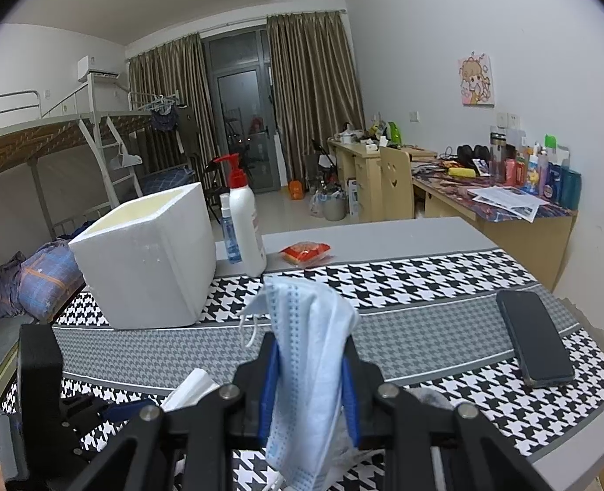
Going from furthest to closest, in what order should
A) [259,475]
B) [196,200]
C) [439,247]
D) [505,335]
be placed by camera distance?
[439,247] > [196,200] > [505,335] > [259,475]

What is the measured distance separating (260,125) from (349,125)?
129.7 cm

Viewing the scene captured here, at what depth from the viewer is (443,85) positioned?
138.6 cm

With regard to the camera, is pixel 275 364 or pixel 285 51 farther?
pixel 285 51

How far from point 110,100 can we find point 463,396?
4390mm

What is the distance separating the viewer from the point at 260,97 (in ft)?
11.463

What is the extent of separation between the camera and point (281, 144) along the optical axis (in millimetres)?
3679

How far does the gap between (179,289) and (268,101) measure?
3.882 m

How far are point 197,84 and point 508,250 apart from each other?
13.257 feet

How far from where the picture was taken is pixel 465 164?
109.8 centimetres

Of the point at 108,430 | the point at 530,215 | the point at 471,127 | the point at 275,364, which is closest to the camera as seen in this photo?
the point at 275,364

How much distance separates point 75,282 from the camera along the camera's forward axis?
1088mm

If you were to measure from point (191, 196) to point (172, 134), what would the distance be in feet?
12.619

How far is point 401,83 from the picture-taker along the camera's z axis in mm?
2018

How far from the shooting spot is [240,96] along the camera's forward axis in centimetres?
347.4

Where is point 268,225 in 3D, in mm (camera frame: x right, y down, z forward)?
(-342, -208, 2778)

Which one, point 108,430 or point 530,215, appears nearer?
point 108,430

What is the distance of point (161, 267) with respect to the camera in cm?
29.7

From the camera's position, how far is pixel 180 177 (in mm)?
3231

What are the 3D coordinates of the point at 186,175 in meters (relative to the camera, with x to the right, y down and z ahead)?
(-1.544, -0.969, 3.320)

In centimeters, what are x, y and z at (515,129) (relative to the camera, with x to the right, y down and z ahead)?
(98.6, -58.1, 87.6)

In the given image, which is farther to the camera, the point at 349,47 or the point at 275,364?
the point at 349,47

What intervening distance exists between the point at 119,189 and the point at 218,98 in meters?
1.888
